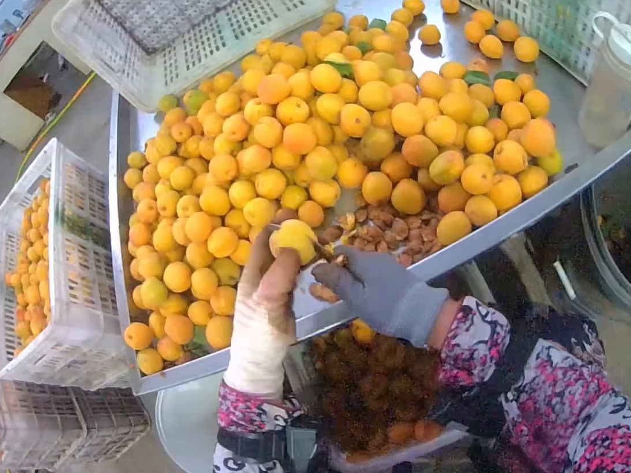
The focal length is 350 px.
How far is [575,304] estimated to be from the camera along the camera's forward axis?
0.508m

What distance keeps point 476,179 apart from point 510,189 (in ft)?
0.175

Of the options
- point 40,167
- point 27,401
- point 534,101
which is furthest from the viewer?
point 40,167

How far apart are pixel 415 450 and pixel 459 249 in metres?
0.306

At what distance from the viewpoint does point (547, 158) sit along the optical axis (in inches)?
14.72

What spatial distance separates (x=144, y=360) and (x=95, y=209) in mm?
424

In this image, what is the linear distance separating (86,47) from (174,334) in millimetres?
582

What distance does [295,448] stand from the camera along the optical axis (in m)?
0.296

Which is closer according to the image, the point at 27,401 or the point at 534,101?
the point at 534,101

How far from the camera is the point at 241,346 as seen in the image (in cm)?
31.3

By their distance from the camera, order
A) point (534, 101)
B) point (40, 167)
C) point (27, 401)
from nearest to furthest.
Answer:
point (534, 101), point (27, 401), point (40, 167)

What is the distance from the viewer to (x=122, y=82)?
25.41 inches

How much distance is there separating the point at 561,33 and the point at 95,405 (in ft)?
4.375

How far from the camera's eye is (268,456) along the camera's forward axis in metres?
0.294

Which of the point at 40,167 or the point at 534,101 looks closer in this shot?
the point at 534,101

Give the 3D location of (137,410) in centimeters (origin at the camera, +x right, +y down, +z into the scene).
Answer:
(-53.7, 54.9, 89.1)

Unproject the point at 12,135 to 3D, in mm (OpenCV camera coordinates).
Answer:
(-1911, -606, 1529)

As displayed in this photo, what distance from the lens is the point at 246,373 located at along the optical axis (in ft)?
1.033

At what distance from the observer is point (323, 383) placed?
0.574 meters

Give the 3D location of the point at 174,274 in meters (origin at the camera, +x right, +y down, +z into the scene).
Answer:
(-0.204, 0.057, 0.483)

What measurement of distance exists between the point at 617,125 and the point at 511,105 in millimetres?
192

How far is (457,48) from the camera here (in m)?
0.565
